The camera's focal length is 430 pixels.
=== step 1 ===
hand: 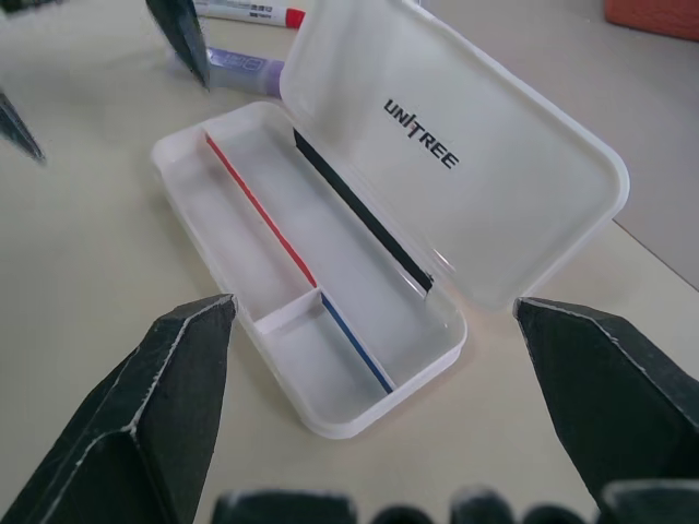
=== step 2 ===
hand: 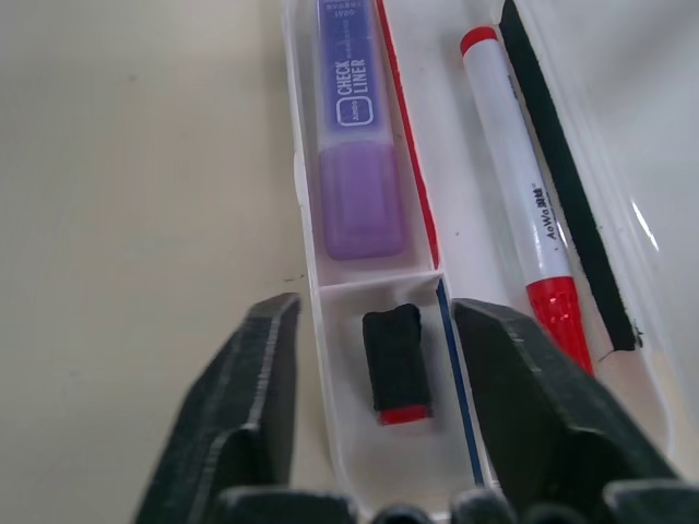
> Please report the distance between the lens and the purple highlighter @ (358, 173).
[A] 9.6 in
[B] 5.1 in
B
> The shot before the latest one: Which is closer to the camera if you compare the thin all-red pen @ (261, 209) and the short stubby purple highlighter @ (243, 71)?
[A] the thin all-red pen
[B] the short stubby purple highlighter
A
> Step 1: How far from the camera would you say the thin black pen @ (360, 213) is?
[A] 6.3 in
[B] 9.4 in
B
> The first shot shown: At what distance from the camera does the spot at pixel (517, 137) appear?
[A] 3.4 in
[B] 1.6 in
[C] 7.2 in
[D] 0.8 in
C
